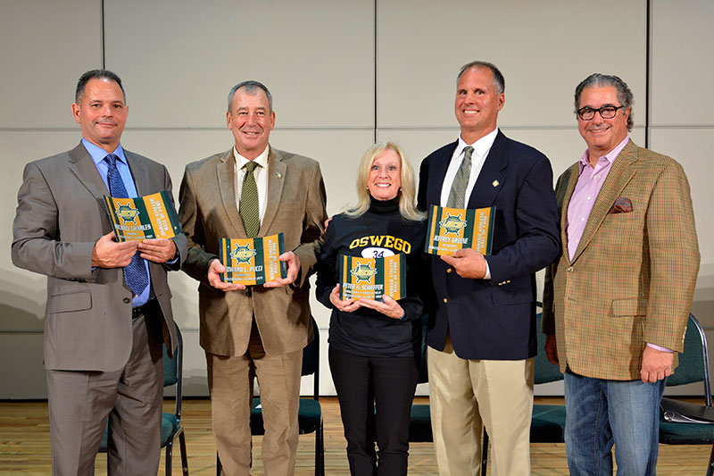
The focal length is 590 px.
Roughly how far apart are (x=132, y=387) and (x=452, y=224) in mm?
1392

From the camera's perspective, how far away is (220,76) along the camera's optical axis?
4512 mm

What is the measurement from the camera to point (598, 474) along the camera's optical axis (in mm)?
2219

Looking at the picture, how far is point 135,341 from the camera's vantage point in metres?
2.28

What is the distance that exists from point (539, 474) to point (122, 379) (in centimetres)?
223

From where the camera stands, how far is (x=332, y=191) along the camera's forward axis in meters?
4.62

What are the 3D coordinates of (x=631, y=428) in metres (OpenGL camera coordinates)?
(0.96, -0.67, -2.06)

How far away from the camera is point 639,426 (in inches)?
81.0

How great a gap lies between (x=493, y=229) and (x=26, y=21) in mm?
4139

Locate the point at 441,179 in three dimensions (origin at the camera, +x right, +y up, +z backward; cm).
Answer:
(34, 24, -239)

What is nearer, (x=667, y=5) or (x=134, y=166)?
(x=134, y=166)

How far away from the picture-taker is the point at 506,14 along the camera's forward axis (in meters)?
4.50

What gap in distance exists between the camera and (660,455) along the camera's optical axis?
3502 millimetres

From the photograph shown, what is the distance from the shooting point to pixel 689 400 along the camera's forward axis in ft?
14.9

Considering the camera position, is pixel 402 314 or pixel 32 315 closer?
pixel 402 314

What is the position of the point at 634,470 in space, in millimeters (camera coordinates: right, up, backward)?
(984, -824, -2090)

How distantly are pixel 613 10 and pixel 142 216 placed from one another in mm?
3978

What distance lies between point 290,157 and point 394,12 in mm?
2381

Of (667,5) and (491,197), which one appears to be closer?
(491,197)

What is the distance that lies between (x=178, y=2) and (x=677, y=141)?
398cm

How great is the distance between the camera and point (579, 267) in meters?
2.14
